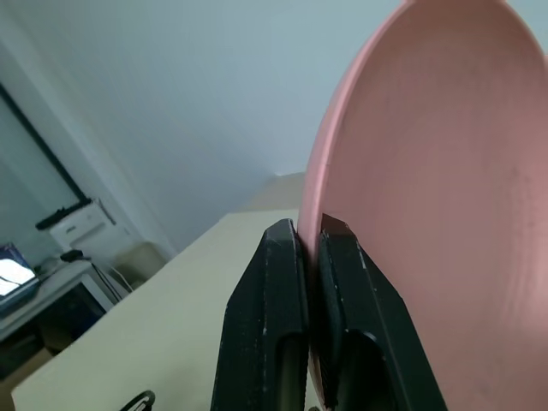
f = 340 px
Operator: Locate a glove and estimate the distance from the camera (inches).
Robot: can't see any glove
Operator: Estimate the camera's range to the spot at column 340, row 237. No need to be exact.
Robot: approx. 3 inches
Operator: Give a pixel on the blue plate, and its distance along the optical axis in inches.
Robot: not visible
Operator: Can you tell how far the pink plate @ column 428, row 180 is from the camera? No need to be exact.
Robot: approx. 5 inches
